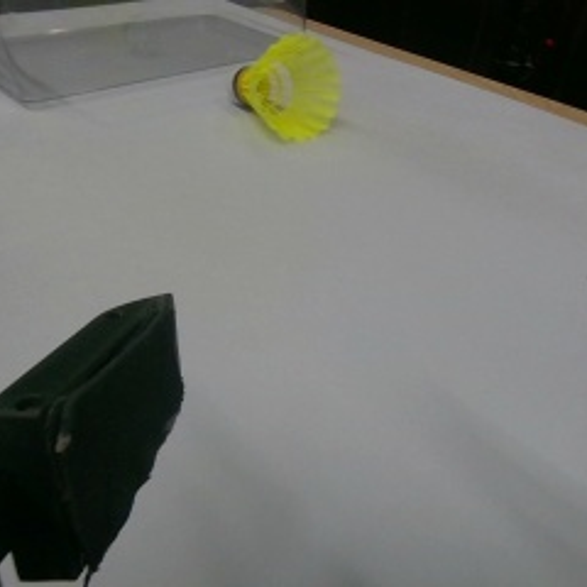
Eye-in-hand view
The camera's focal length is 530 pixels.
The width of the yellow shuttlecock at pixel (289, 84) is 5.8cm.
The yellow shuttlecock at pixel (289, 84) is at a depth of 34.3cm.
